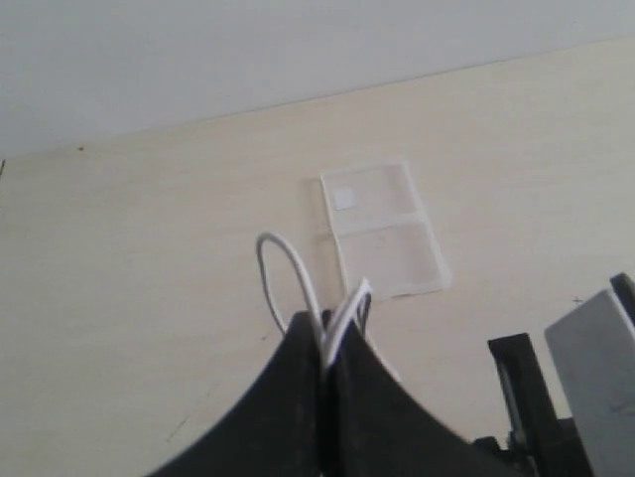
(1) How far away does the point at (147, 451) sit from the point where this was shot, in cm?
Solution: 46 cm
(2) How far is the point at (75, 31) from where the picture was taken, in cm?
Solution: 59 cm
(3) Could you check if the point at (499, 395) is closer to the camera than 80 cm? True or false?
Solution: True
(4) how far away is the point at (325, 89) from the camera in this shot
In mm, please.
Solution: 717 mm
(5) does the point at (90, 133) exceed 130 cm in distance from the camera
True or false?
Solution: False
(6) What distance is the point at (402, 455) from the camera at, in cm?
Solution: 6 cm
